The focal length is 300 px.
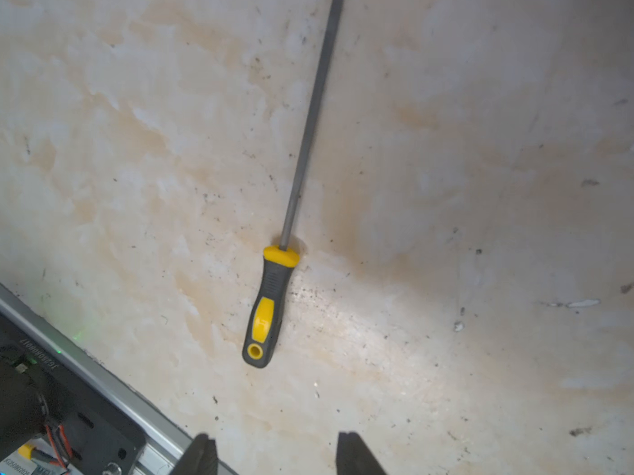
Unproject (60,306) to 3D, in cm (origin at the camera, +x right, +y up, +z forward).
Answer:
(-17.9, -4.5, 18.7)

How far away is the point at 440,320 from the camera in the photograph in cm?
13.9

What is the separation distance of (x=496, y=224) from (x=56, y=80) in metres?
0.22

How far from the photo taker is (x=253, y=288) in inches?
6.05

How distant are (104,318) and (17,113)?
12.4 cm

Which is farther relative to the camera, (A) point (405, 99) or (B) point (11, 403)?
(B) point (11, 403)

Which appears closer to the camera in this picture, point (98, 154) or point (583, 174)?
point (583, 174)

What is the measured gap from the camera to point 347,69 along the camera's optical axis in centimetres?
12.6

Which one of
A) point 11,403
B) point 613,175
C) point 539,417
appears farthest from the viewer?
point 11,403

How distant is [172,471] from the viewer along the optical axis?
0.216 ft

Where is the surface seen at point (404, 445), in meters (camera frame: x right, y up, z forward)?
(0.043, -0.099, 0.154)

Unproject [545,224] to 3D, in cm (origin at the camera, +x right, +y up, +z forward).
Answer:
(8.3, 0.4, 12.5)

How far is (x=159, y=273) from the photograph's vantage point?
0.17 metres

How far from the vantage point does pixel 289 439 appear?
6.67 inches

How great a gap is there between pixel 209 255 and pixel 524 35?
149mm

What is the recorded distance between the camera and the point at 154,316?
17.2 centimetres

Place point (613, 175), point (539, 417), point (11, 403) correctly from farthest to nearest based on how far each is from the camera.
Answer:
point (11, 403) > point (539, 417) > point (613, 175)

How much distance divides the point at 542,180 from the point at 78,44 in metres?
0.21

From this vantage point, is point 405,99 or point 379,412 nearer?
point 405,99

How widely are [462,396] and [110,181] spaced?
206 millimetres

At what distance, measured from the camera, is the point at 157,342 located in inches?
6.92

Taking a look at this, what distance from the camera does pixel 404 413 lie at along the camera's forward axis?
15.0 cm

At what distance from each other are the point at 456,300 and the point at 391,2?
0.359 feet
